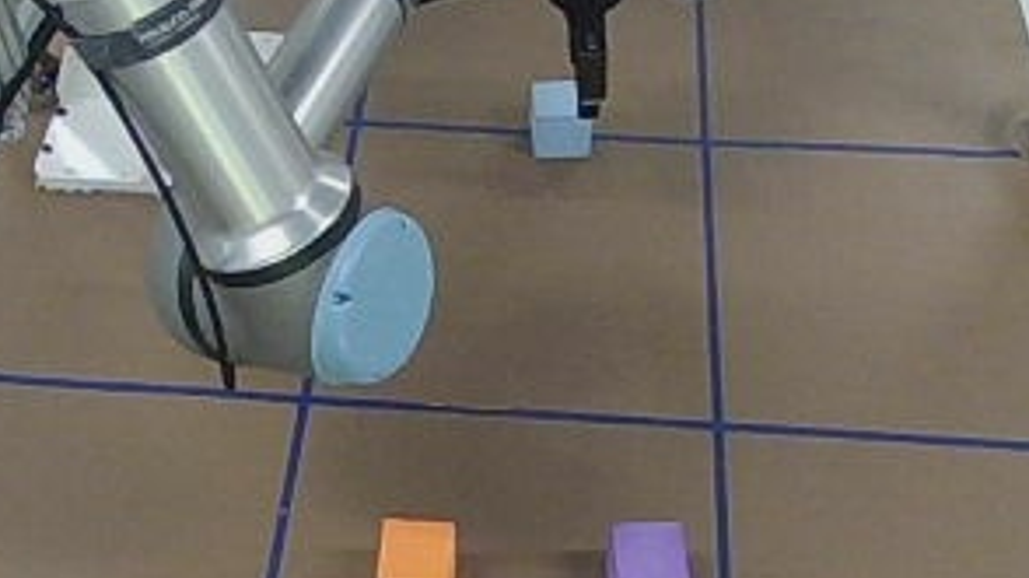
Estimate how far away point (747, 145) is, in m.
1.459
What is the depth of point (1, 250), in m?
1.355
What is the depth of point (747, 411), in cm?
124.6
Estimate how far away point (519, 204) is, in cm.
140.3
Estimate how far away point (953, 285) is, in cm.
134.0
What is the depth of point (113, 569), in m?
1.142
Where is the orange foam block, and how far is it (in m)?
(418, 558), 1.077 m
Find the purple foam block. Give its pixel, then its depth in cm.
(649, 558), 108.2 cm
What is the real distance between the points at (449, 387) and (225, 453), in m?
0.224
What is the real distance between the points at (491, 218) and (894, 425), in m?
0.471
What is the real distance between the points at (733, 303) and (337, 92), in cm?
50.1
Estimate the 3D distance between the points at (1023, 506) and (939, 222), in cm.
36.0
